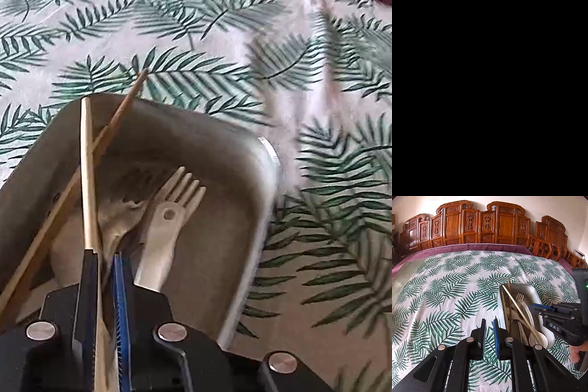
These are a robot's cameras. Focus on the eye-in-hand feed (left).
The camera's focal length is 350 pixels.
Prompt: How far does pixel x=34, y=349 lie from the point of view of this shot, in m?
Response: 0.069 m

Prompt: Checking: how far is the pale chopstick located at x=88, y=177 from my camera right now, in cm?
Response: 16.4 cm

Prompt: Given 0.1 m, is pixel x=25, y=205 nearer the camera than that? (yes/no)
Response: no

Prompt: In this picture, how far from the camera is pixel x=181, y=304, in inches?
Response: 7.2 in

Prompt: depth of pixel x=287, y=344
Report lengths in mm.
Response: 178 mm

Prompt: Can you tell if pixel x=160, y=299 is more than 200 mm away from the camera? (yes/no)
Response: no

